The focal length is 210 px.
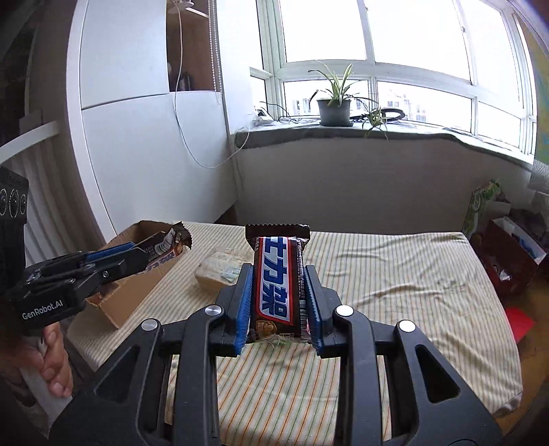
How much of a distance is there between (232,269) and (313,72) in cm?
145.6

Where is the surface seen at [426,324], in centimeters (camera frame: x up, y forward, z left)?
(-15.5, 21.8, -21.8)

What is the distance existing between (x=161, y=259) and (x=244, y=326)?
104 millimetres

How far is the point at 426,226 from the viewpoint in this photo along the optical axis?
748 millimetres

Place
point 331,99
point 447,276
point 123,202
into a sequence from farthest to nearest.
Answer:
point 331,99, point 123,202, point 447,276

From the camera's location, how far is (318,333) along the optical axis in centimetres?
7.0

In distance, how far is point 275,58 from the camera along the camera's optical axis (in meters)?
1.220

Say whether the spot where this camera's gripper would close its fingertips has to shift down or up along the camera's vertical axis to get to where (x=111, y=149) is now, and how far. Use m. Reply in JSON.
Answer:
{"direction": "up", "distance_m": 0.197}

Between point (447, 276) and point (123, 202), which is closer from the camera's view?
point (447, 276)

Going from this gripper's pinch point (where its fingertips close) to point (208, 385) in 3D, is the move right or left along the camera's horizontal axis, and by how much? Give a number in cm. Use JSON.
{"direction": "left", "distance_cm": 2.0}

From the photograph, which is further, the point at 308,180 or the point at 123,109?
the point at 308,180

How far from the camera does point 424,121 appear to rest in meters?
1.138

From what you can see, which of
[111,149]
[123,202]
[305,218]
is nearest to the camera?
[111,149]

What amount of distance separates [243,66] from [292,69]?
55.1 cm

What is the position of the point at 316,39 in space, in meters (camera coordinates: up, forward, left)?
(1.271, 1.100, -0.295)

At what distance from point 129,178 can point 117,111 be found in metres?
0.179

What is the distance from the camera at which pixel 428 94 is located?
3.365 ft

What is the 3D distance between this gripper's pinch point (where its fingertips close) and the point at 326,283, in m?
0.231

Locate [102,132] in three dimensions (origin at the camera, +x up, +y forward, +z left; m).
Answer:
(0.194, 0.334, 0.398)

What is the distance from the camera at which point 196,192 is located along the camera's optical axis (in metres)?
0.711

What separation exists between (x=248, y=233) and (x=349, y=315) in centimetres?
8.1

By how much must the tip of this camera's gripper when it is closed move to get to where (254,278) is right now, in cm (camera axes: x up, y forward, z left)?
(0.5, -2.5, 1.2)

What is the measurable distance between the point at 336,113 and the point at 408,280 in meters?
0.685

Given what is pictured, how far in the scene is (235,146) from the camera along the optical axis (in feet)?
2.841

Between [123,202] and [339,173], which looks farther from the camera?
[339,173]

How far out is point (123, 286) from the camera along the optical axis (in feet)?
0.881

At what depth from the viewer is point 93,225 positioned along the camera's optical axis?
358 millimetres
